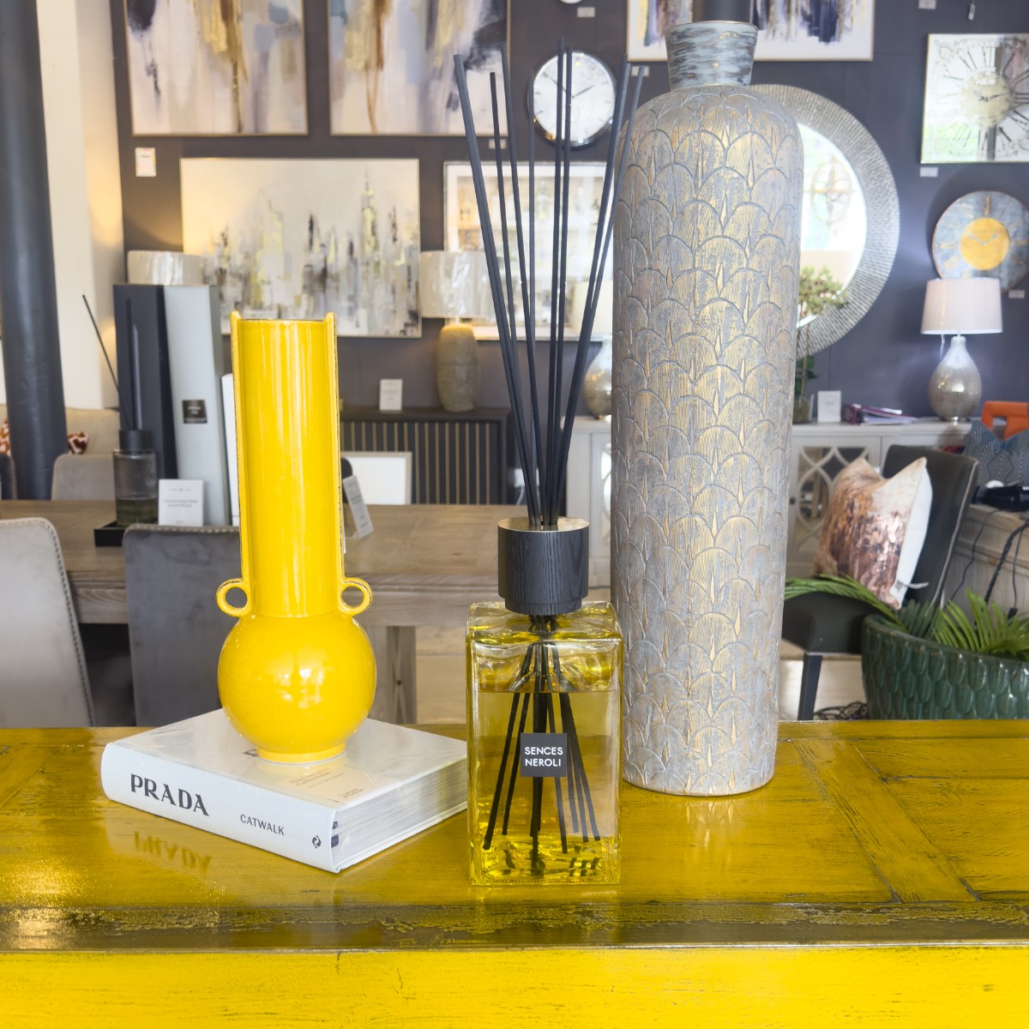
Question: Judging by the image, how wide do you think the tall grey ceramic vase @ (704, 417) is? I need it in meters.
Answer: 0.148 m

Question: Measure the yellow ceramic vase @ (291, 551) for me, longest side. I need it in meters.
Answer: 0.366 m

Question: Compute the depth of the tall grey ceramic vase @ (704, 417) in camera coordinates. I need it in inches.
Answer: 52.8 in

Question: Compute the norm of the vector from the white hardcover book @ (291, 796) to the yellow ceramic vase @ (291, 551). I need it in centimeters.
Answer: 20.2 cm

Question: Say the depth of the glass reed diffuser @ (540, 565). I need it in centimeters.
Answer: 123.5 cm

